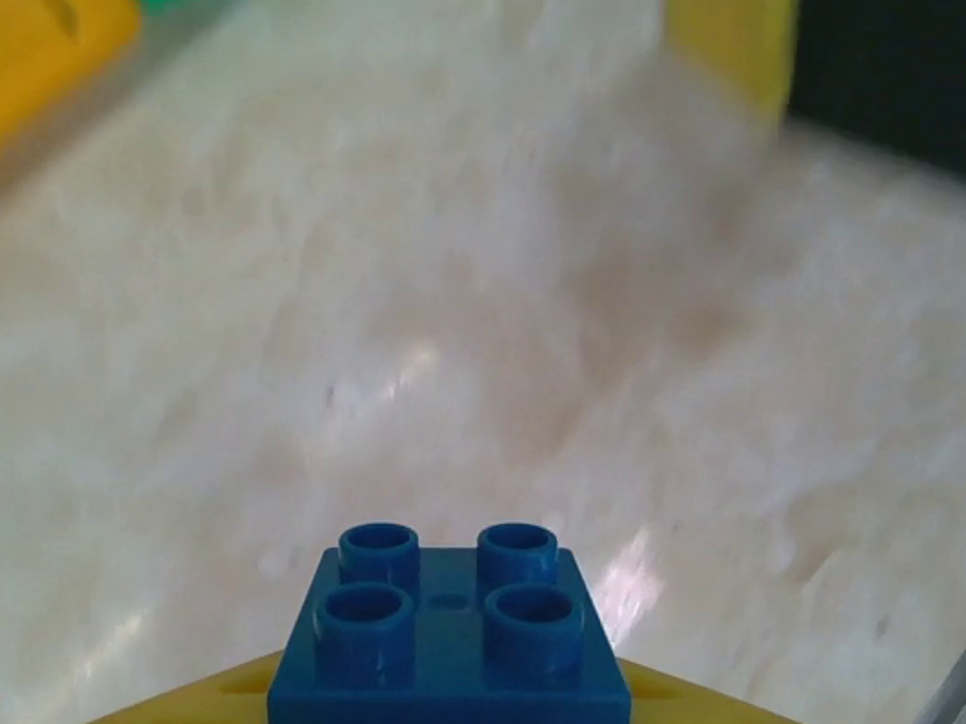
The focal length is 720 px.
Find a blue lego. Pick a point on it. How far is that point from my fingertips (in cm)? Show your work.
Where the fingertips would meet: pixel (448, 690), depth ≈ 9.4 cm
Blue lego: pixel (448, 695), depth ≈ 6.5 cm
Forward = object depth - fingertip depth = 6.5 - 9.4 = -2.9 cm
Right of the fingertips ≈ 0.0 cm
Down from the fingertips ≈ -1.0 cm
Straight-line distance = √(forward² + right² + down²) = √((-2.9)² + 0.0² + (-1.0)²) = 3.1 cm
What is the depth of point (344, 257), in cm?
20.7
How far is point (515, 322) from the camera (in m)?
0.219
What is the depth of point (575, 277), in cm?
22.5
